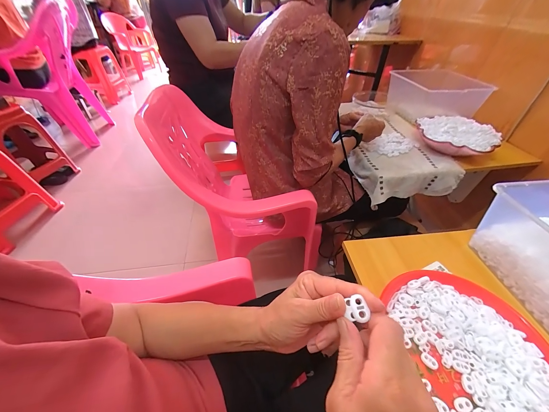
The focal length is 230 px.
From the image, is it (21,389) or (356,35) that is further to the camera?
(356,35)

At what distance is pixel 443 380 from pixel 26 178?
60.35 inches

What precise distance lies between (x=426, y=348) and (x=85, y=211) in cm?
166.3

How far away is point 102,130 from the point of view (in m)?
1.783

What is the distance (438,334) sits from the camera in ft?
1.174

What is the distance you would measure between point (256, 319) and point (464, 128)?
2.822 feet

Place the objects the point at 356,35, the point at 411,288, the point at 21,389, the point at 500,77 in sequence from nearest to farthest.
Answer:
1. the point at 21,389
2. the point at 411,288
3. the point at 500,77
4. the point at 356,35

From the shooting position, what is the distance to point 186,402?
26.5 centimetres

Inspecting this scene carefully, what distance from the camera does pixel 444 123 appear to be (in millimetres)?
755

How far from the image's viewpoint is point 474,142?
684mm

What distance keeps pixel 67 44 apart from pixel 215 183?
1.308 meters

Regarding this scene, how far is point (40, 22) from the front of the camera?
45.21 inches

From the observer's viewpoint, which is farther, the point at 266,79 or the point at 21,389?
the point at 266,79

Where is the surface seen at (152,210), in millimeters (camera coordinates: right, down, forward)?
(-760, 28, 1438)

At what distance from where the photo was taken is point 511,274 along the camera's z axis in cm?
40.8

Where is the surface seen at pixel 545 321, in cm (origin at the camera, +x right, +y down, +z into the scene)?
(43.2, 18.4, 36.8)

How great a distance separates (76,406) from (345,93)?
7.351ft

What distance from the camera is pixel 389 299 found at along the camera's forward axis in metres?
0.386

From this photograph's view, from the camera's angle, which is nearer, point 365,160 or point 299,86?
point 299,86

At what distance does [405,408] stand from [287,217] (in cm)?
56.1

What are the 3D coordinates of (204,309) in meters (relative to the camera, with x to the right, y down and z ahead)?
(-0.094, 0.139, 0.311)

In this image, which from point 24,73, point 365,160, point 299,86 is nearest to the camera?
point 299,86

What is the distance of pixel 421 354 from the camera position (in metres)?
0.340
